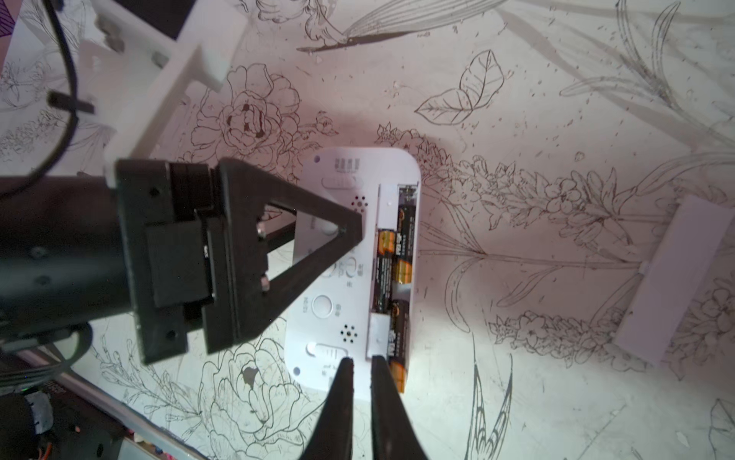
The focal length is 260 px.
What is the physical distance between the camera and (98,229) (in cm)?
9.0

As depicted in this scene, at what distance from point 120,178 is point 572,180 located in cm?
23.3

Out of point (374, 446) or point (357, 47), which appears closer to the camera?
point (374, 446)

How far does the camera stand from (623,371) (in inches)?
6.19

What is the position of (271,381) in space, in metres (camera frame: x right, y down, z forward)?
(-0.072, 0.116, 0.207)

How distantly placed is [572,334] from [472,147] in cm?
13.2

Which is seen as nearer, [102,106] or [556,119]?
[102,106]

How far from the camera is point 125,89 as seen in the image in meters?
0.11

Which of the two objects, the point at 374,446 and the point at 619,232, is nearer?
the point at 374,446

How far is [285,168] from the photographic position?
8.65 inches

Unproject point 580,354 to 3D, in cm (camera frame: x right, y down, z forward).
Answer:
(13.8, 7.6, 16.3)

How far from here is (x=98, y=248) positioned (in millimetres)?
89

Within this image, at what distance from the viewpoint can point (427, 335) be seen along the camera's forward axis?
184mm

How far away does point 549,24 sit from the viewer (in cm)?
18.2

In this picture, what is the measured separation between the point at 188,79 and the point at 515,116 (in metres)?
0.20

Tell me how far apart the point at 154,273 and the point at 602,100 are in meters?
0.26

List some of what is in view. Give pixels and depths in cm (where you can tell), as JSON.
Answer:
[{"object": "alarm", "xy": [350, 286], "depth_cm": 15.1}, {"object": "white plastic strip", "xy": [676, 286]}]

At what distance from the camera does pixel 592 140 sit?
0.560ft
